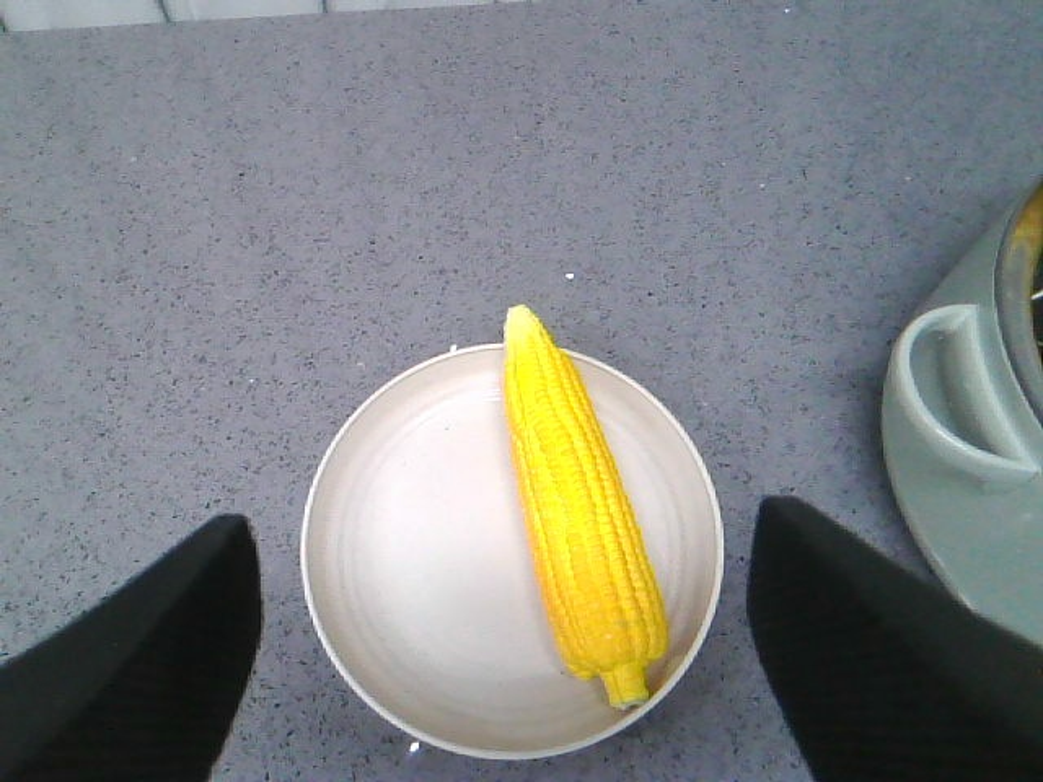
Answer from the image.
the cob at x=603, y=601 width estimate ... 4.6 centimetres
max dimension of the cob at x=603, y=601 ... 19.3 centimetres
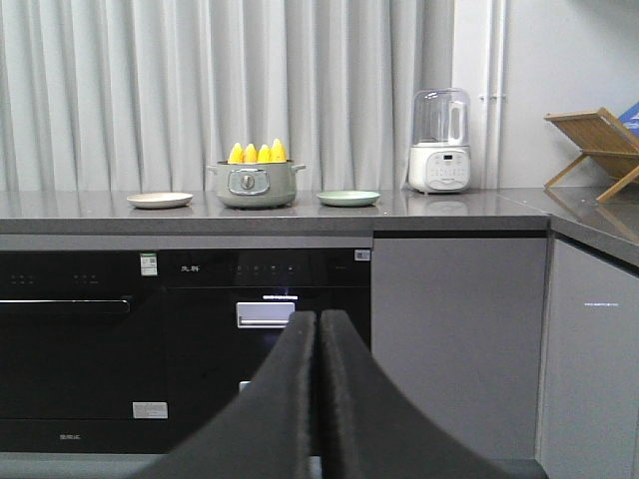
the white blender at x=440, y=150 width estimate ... 21.2 centimetres
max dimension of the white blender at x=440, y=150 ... 35.9 centimetres
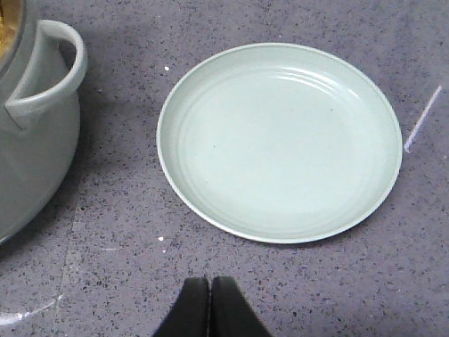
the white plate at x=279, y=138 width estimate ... 19.5 centimetres
